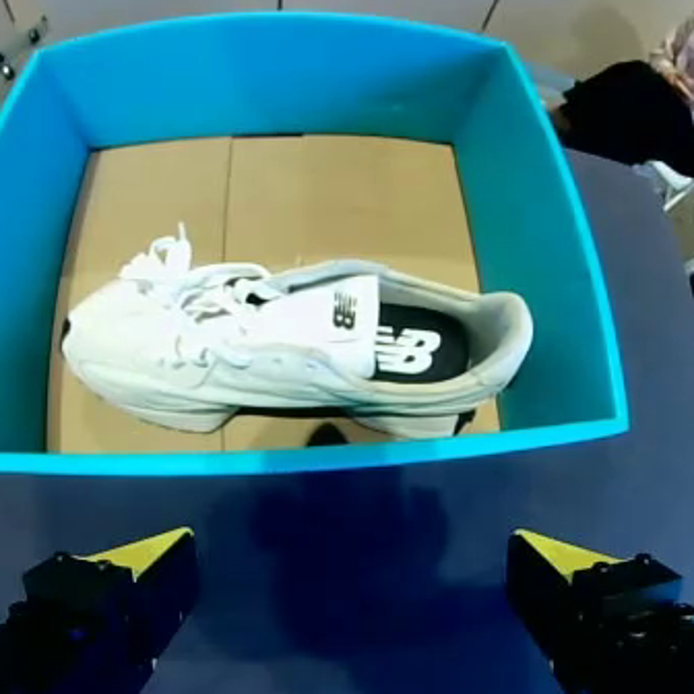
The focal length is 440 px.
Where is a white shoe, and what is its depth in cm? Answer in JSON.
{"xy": [182, 345], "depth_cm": 21.3}
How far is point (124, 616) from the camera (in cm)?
6.7
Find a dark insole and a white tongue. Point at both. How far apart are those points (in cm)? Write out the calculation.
Dark insole: pixel (420, 341), depth ≈ 28.3 cm
White tongue: pixel (329, 317), depth ≈ 21.0 cm
Difference in the image plane ≈ 5.5 cm
Depth difference = 28.3 - 21.0 = 7.3 cm
Straight-line distance = √(difference in the image plane² + depth difference²) = √(5.5² + 7.3²) = 9.1 cm
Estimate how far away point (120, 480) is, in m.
0.278
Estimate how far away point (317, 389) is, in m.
0.210
